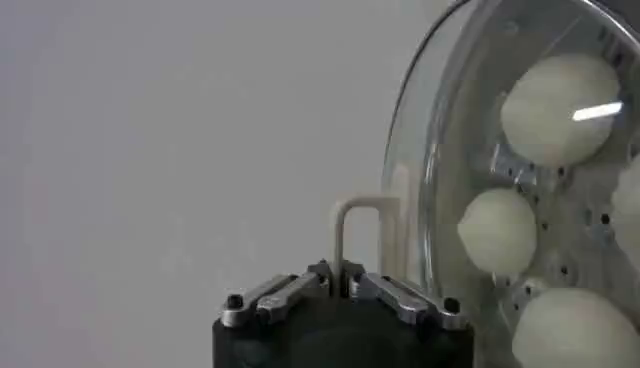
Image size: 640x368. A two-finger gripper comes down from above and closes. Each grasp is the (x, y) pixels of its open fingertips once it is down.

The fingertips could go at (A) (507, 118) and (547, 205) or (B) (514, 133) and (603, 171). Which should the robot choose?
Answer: B

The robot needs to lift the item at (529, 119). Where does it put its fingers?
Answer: [[542, 175], [576, 45]]

